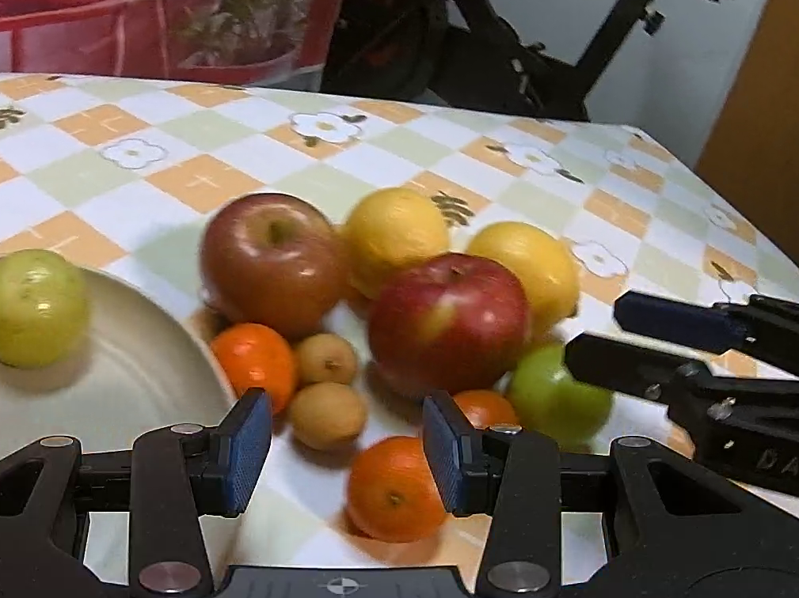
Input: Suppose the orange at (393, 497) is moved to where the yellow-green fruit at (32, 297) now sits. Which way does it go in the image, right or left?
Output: Left
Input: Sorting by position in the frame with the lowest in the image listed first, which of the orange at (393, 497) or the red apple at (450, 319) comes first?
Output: The orange
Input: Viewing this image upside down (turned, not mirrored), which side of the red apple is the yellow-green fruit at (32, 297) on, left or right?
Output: Right
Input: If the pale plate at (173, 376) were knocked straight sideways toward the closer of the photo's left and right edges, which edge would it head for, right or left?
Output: Left
